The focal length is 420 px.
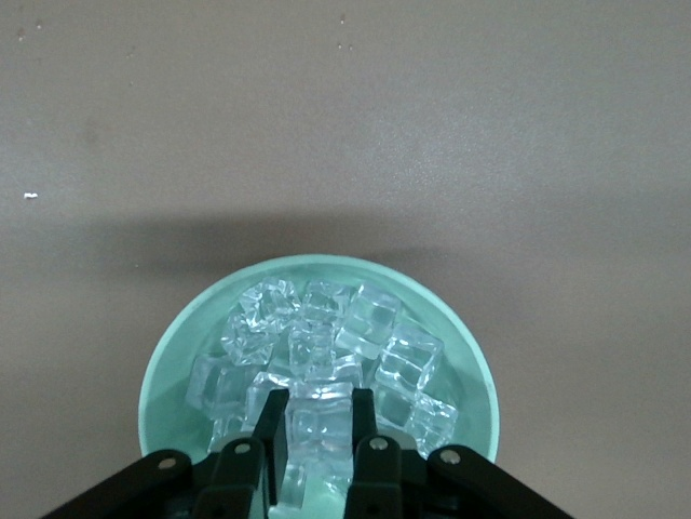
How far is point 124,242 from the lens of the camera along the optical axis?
0.20m

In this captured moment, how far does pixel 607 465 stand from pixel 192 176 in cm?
25.4

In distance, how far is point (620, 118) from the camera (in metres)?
0.19

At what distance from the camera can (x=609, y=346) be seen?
0.21 m

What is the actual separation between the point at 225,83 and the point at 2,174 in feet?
0.38

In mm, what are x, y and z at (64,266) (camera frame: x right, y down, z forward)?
(-138, 3, 202)

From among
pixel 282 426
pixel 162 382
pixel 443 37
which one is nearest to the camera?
pixel 282 426

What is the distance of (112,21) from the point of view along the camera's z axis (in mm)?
186

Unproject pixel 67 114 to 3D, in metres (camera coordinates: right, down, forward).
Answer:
(-0.130, -0.068, 0.192)

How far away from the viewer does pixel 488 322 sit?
0.672ft

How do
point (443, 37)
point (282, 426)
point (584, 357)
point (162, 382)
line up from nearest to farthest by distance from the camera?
point (282, 426) < point (162, 382) < point (443, 37) < point (584, 357)

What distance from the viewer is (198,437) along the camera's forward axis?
0.587 ft

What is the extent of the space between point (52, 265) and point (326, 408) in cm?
15.0

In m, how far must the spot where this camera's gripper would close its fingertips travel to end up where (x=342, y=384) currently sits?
0.02

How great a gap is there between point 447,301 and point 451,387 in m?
0.04

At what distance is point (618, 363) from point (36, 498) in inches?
12.16

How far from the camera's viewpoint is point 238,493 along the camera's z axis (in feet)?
0.30

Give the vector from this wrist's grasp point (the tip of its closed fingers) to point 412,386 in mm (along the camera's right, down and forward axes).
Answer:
(39, -6, 16)

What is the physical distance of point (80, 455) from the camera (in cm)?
21.6

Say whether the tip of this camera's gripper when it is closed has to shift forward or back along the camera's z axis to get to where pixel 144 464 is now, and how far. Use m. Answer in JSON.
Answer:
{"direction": "back", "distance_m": 0.056}

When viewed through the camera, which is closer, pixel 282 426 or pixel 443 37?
pixel 282 426

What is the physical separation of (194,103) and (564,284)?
19.5 centimetres

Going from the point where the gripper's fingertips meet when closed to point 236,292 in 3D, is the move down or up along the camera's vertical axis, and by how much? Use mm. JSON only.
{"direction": "up", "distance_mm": 47}

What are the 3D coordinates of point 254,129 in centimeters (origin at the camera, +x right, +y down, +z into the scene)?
(-4.3, -6.1, 19.2)

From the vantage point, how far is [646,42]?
0.19 meters

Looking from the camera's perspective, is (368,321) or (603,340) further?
(603,340)

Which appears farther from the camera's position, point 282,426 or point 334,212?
point 334,212
